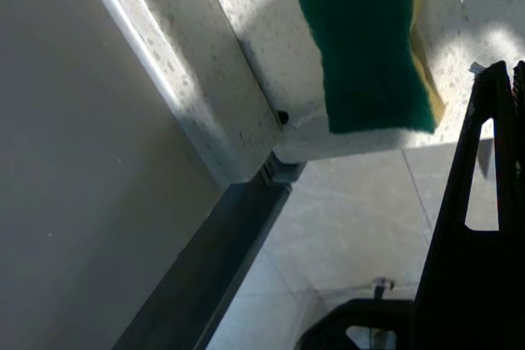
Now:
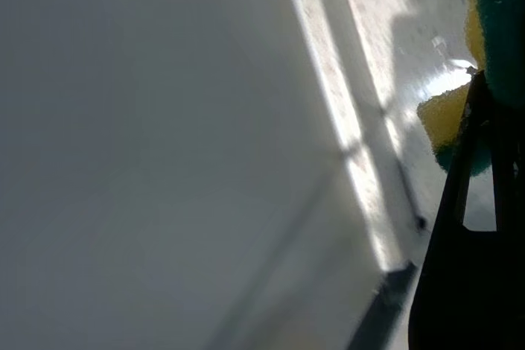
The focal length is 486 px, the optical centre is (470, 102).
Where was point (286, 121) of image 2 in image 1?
out of view
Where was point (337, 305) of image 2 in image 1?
[119, 264]
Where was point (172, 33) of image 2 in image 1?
out of view
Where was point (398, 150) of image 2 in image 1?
[236, 28]
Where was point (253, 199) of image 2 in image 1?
out of view
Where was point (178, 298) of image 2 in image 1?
out of view
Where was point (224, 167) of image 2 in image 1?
out of view
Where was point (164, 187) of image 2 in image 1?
out of view
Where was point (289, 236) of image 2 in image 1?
out of view
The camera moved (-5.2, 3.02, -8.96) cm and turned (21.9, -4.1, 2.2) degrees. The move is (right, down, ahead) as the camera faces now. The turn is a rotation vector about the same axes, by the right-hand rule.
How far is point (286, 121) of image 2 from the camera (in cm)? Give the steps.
In image 1: out of view, so can't triangulate
Depth ≈ 24.8 cm
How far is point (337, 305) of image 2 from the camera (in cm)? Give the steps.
In image 1: (119, 264)
Lens distortion: small
Without the rotation = (119, 264) rotated by (-21.9, 4.1, -2.2) degrees = (105, 514)
Disparity in x = 105 − 337 = -232 px
Pixels from centre = 105 − 470 = -365 px
Depth = (focal length × move right − pixels from centre × move ahead) / disparity = (486 × (-5.2) − (-365) × (-8.96)) / (-232) = (-2527.2 − 3270.4) / (-232) = -5797.6 / (-232) = 25.0 cm
